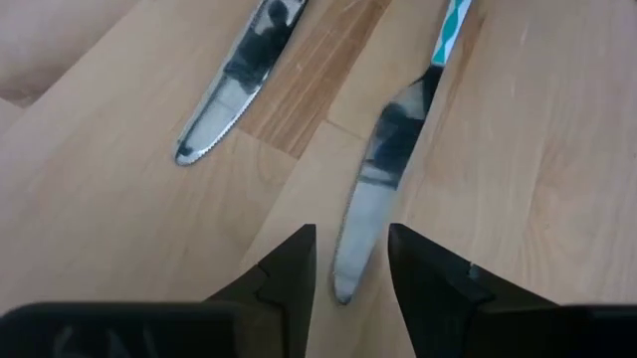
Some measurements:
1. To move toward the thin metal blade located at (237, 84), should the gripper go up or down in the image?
Up
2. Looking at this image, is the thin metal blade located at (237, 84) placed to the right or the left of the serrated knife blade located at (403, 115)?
Left
